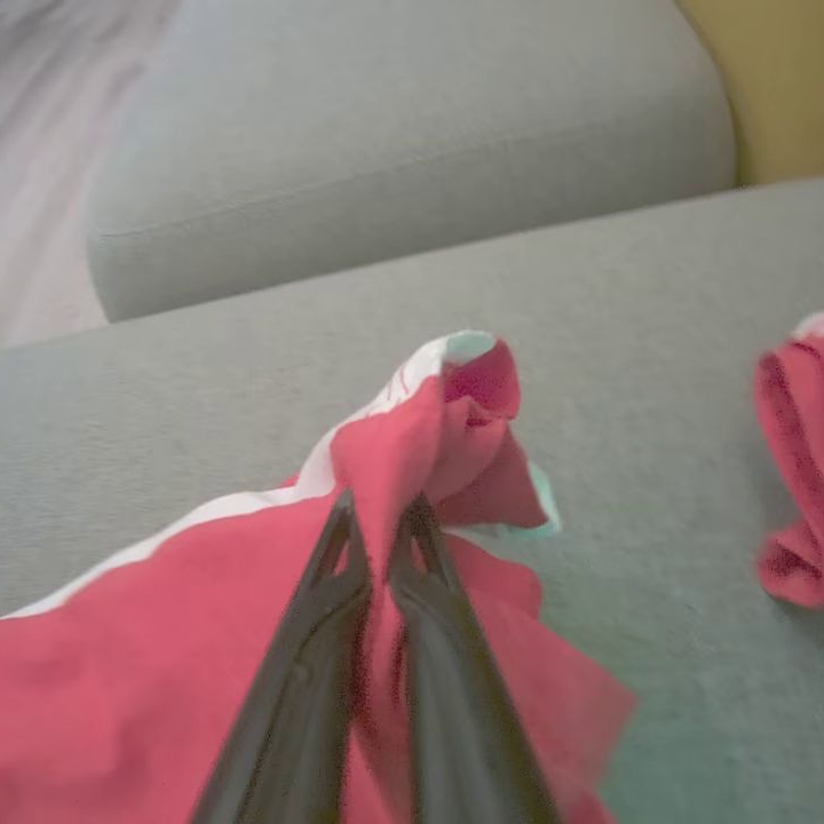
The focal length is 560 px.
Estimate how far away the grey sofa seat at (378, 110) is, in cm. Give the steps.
Real size ≈ 51.3 cm
Edges: (100, 171), (699, 41)
Apparent size = √((699 − 100)² + (171 − 41)²) = 613 px
Depth = focal length × real size ÷ apparent size = 560 × 51.3 ÷ 613 = 46.9 cm
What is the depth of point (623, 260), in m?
0.260
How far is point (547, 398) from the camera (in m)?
0.220
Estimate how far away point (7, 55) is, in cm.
218.9
